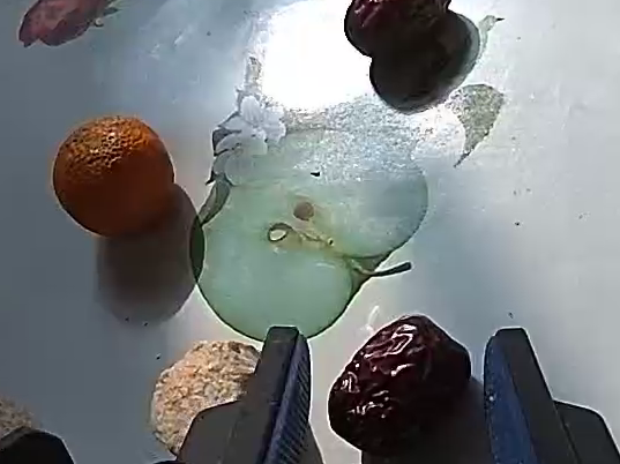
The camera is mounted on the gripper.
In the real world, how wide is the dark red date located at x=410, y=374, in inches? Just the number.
1.0
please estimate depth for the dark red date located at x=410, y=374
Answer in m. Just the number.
0.118
